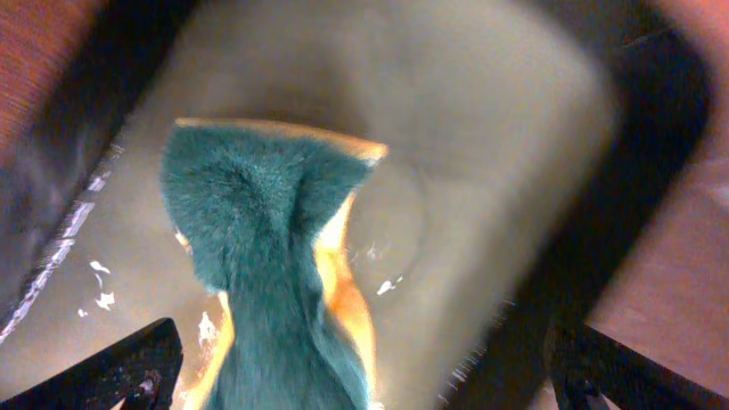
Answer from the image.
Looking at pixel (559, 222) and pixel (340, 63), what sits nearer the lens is pixel (340, 63).
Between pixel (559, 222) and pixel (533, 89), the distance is 6 cm.
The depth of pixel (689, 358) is 21 cm.
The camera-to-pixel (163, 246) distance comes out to 14 cm.
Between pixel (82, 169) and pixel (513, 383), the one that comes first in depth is pixel (82, 169).
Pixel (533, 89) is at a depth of 16 cm.
